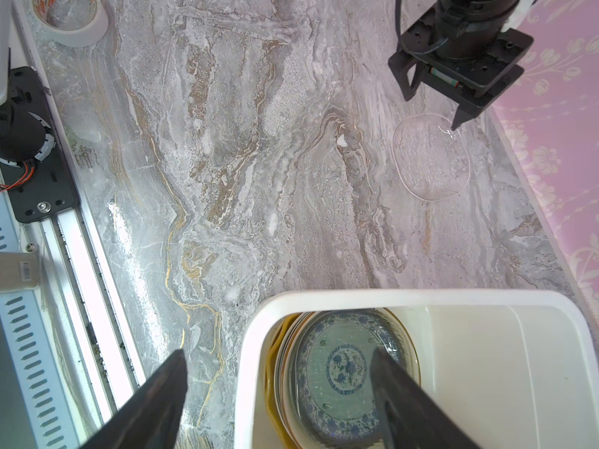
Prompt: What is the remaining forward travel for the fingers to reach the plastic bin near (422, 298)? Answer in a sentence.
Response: That'd be 4.0 inches.

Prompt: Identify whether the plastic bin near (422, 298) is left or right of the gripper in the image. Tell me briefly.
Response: Should be right.

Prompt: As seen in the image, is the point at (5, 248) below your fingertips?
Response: No.

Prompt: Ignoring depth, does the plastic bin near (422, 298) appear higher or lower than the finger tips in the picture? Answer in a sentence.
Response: In the picture, the plastic bin near (422, 298) appears higher than the finger tips.

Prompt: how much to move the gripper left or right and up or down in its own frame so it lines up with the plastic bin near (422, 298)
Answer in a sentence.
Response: It's 4.8 inches right and 2.5 inches down.

